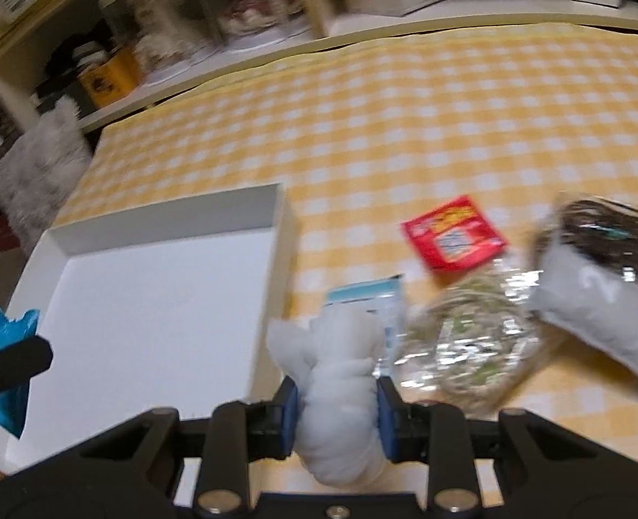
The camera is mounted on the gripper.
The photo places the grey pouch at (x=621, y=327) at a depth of 19.4 cm.
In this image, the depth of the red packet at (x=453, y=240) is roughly 30.0 cm.
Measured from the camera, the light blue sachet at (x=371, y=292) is 28.7 cm away.
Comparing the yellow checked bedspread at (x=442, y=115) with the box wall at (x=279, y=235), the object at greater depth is the yellow checked bedspread.
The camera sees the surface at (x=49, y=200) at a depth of 65.9 cm.
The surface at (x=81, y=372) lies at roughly 33.0 cm from the camera.
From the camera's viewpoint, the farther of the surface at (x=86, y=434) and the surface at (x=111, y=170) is the surface at (x=111, y=170).
